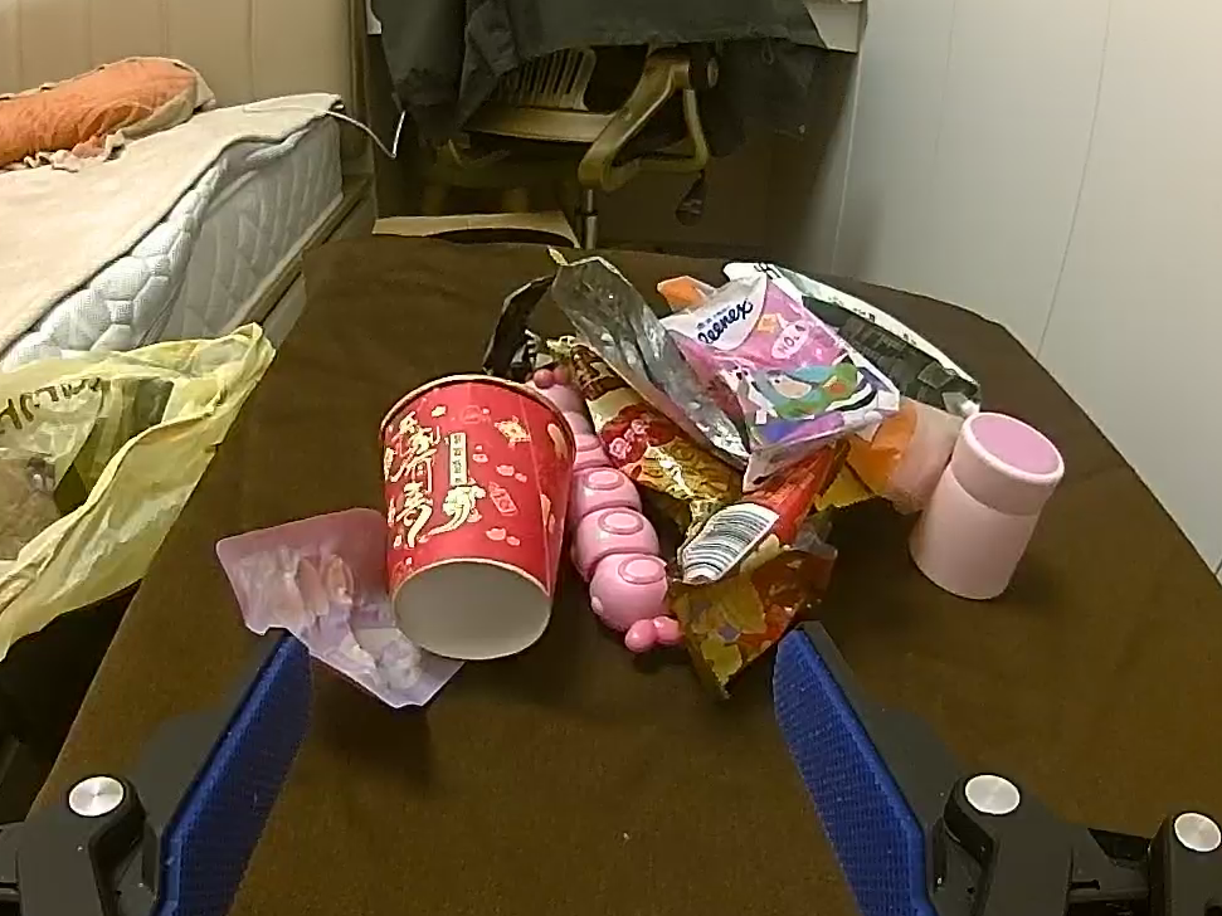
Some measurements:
(1) How wide does the hand have to open to take the red cup at pixel (476, 454)? A rough figure will do.
Solution: ~6 centimeters
(2) How much does the red cup at pixel (476, 454) measure along its longest side? A rough figure will do.
Solution: ~10 centimeters
(3) How far is the pink pig toy at pixel (616, 551) from where the picture was taken? A rough figure will do.
Solution: ~28 centimeters
